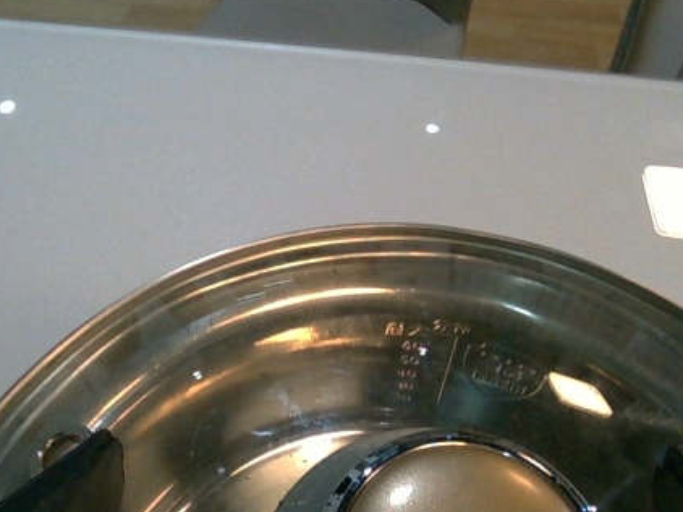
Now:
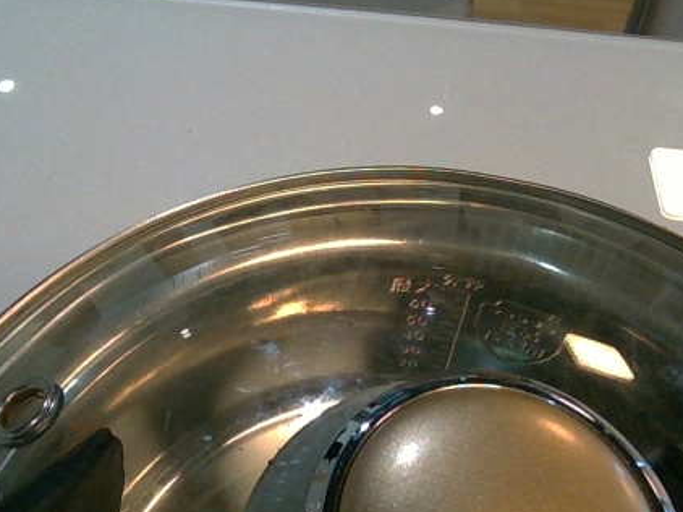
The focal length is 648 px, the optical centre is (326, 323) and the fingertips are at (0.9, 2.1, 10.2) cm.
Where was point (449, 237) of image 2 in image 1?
[439, 286]
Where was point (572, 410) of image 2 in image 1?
[532, 466]
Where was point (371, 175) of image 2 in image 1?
[368, 231]
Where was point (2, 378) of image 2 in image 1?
[36, 421]
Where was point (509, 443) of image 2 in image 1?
[477, 494]
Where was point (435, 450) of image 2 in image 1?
[417, 500]
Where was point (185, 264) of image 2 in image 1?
[198, 314]
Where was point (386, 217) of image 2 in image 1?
[381, 268]
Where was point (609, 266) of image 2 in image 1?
[585, 315]
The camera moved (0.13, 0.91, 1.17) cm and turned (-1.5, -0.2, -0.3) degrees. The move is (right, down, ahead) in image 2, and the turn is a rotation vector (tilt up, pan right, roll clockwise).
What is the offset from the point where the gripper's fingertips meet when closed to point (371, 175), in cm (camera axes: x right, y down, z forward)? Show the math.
Same point in image 1: (368, 231)
Lens distortion: small
Without the rotation = (368, 231) rotated by (1.5, 0.2, 0.3) degrees = (371, 214)
Parallax in y = 214 - 175 = 39 px
Pixels from centre = 214 - 323 = -109 px
Depth = (focal length * move down - pixels from centre * move ahead) / parallax = (648 * 0.91 - (-109) * 1.17) / 39 = (589.68 - (-127.53)) / 39 = 717.21 / 39 = 18.4 cm
Right of the camera = (x - centre x) * depth / focal length = (371 - 326) * 18.4 / 648 = 1.3 cm
Down from the camera = (y - centre y) * depth / focal length = (175 - 323) * 18.4 / 648 = -4.2 cm
From the fingertips = (right, down, depth) - fingertips = (1.3, -4.2, 18.4) - (0.9, 2.1, 10.2) = (0.4, -6.3, 8.2) cm
Is that point where the fingertips would close? no
